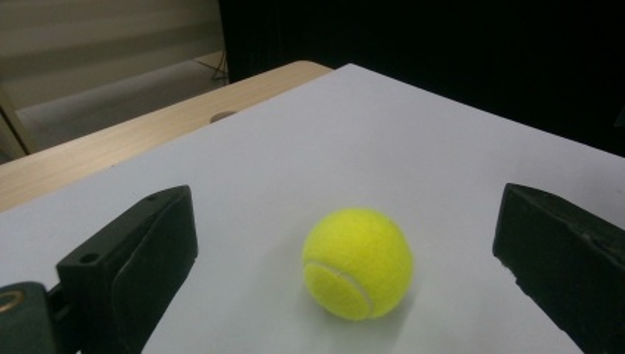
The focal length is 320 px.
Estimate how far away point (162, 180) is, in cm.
28.3
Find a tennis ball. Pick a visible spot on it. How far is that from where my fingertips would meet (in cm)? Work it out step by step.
Where the fingertips would meet: pixel (339, 198), depth ~ 11.4 cm
Tennis ball: pixel (357, 255), depth ~ 17.1 cm
Forward = object depth - fingertip depth = 17.1 - 11.4 = 5.7 cm
Right of the fingertips ~ 1.4 cm
Down from the fingertips ~ 3.4 cm
Straight-line distance = sqrt(forward**2 + right**2 + down**2) = sqrt(5.7**2 + 1.4**2 + 3.4**2) = 6.8 cm
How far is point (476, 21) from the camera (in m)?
0.72
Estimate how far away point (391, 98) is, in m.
0.46
